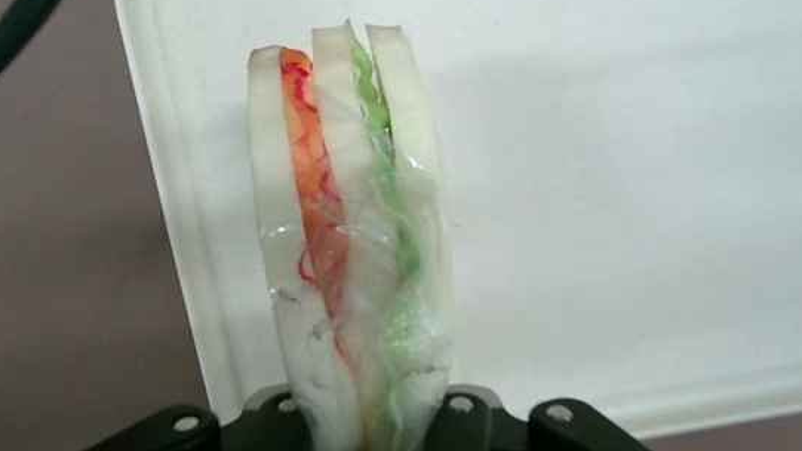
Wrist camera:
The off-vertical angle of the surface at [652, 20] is 90 deg.
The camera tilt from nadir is 14 deg.
